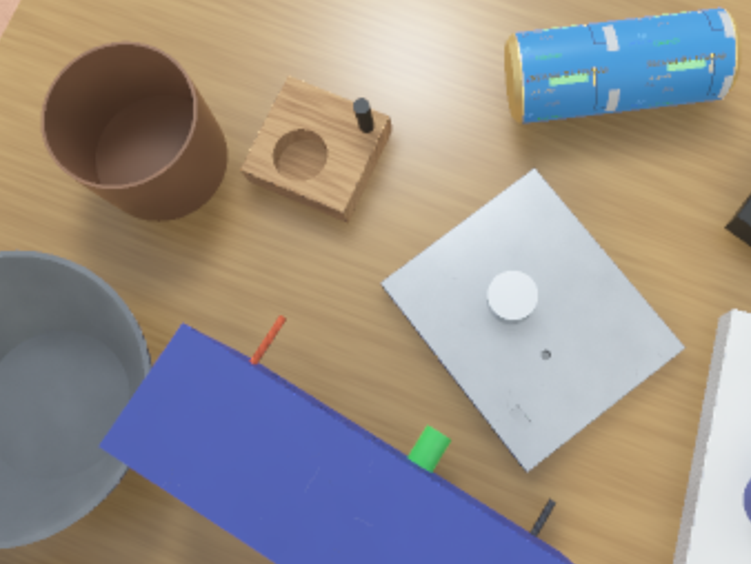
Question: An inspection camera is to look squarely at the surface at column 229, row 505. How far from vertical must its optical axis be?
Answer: approximately 0°

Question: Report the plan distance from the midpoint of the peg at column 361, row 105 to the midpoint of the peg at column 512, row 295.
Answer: approximately 14.0 cm

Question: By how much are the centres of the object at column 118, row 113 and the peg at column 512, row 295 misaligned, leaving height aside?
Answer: approximately 24.3 cm

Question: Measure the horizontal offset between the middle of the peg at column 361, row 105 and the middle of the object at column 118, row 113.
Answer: approximately 13.5 cm

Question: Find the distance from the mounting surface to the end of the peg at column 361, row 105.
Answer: approximately 2.7 cm

